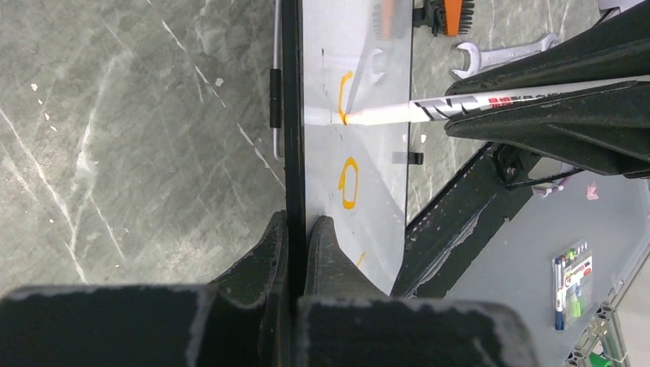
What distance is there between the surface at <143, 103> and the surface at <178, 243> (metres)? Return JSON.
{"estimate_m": 0.117}

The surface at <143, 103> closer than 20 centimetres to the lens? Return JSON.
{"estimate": false}

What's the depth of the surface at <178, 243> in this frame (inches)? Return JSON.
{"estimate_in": 12.3}

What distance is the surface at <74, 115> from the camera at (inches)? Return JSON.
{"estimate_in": 10.3}

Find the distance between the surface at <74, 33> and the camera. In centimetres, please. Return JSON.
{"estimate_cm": 25.5}

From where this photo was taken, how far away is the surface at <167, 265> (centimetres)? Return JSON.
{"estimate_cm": 30.9}

